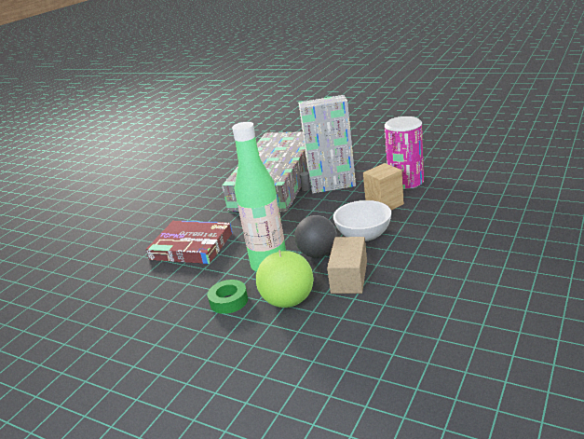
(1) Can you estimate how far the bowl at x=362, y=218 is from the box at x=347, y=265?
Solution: 0.190 meters
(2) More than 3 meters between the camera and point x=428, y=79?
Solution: No
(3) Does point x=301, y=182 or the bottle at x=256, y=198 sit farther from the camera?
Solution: Point x=301, y=182
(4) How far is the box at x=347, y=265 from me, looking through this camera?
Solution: 0.811 meters
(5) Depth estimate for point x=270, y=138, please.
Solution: 1.254 meters
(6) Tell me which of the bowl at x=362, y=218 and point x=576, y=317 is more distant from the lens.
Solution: The bowl at x=362, y=218
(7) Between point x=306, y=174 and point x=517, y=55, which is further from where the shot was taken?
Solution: Point x=517, y=55
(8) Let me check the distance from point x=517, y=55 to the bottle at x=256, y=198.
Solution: 1.221 meters
